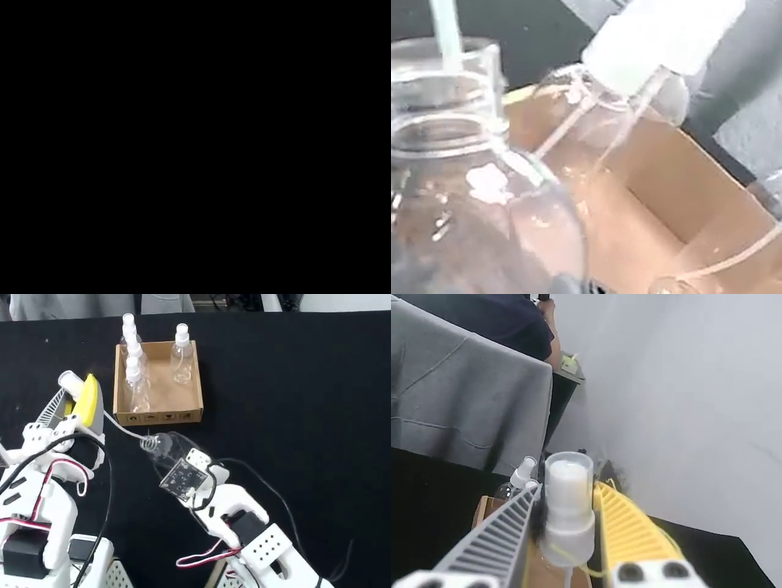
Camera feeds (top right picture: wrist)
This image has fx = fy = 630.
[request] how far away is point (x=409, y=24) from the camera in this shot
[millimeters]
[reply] 386 millimeters.
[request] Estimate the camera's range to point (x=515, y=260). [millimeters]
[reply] 99 millimeters.
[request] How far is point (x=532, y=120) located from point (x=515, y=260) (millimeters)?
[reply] 162 millimeters.
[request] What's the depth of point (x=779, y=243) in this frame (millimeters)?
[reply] 292 millimeters.
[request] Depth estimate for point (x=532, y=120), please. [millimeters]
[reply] 259 millimeters.
